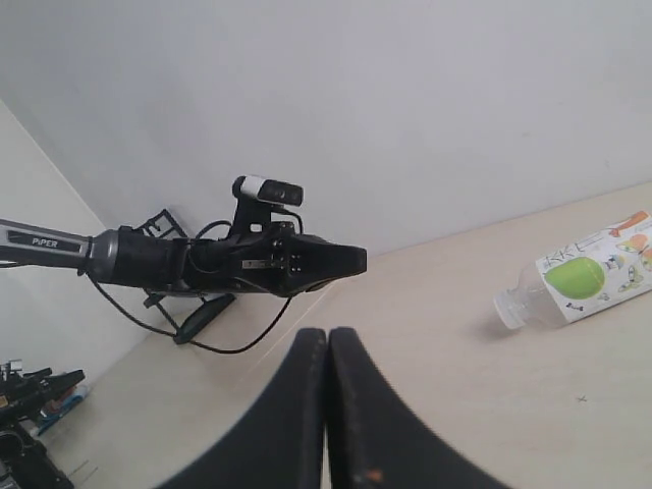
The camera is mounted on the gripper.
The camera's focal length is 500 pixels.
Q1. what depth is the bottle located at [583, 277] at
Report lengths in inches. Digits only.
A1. 19.3

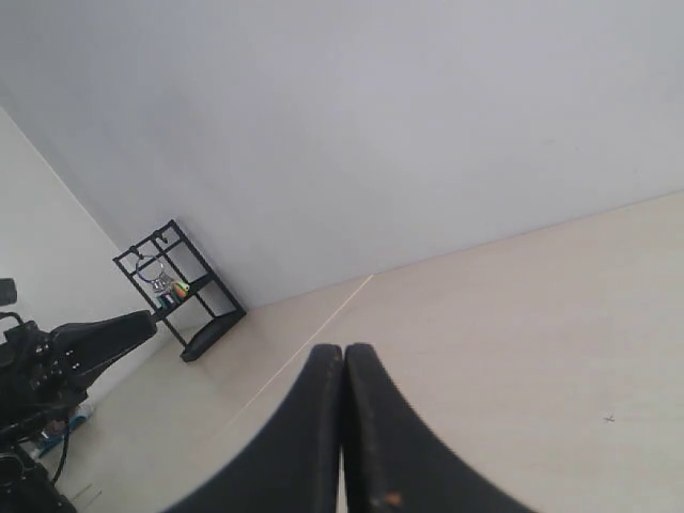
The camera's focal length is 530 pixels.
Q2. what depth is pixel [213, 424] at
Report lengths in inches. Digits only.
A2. 39.1

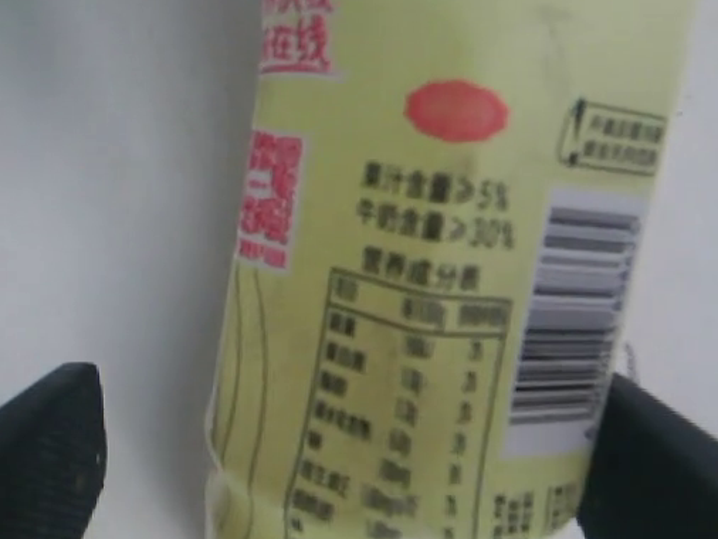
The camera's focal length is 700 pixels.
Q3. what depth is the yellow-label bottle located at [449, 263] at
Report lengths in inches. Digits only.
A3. 3.4

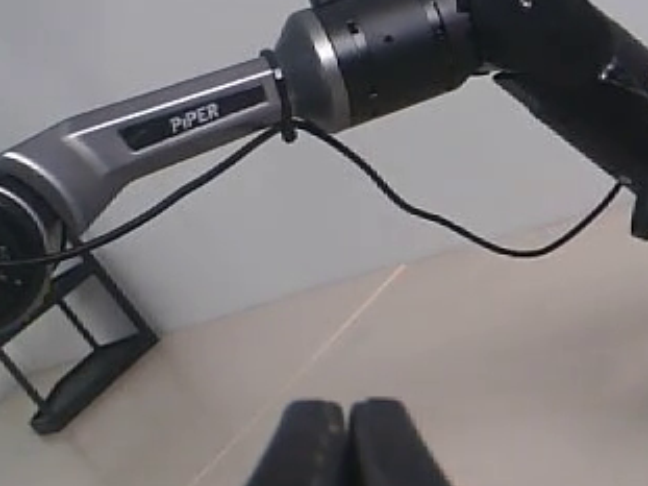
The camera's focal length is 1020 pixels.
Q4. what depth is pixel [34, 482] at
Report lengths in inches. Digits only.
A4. 56.0

